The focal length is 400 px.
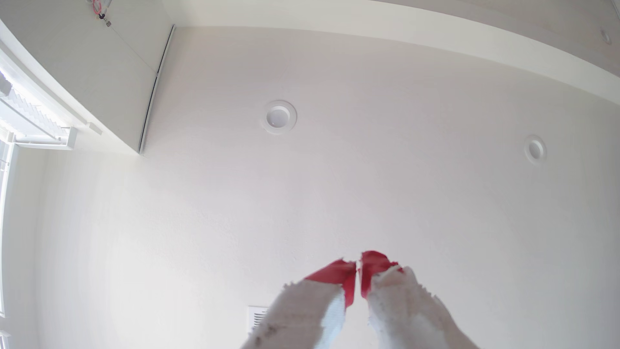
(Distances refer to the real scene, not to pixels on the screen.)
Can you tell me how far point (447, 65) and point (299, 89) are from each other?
67.1cm

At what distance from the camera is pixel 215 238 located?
1.44m

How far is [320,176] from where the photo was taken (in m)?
1.51

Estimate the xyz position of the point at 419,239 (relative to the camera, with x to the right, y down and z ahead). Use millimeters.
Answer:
(356, 218, 1477)

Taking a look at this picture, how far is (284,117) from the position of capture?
1550 millimetres

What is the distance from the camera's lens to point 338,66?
5.285 feet

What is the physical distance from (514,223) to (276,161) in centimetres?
101.8

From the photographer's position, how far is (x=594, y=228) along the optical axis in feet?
5.02

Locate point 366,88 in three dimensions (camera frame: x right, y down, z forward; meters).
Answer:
(0.165, -0.385, 1.592)

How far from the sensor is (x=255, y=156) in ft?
4.96

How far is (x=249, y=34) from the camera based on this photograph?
64.09 inches

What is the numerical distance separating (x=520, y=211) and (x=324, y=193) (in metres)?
0.85

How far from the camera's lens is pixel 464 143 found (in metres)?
1.57

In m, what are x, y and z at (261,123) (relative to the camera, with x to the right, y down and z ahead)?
(-0.250, -0.234, 1.542)

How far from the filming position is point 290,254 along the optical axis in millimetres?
1446

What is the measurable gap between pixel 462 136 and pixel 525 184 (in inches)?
14.33

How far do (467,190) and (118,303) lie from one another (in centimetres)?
151.1

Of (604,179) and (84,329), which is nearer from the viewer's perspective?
(84,329)

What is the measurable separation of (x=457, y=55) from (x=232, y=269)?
1.33m
